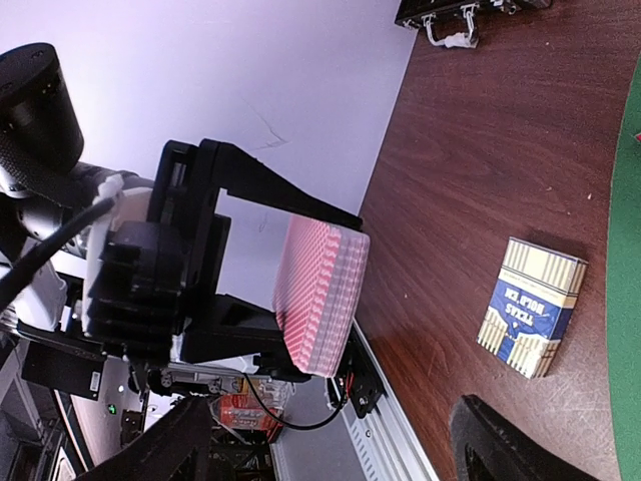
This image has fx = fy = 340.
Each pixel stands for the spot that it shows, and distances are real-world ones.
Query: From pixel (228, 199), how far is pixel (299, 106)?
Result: Best guess: 19.9 cm.
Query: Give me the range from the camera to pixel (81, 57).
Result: Estimated at 40.0 cm.
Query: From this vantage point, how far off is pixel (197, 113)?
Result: That's 49.6 cm.
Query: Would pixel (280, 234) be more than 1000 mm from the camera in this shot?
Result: no
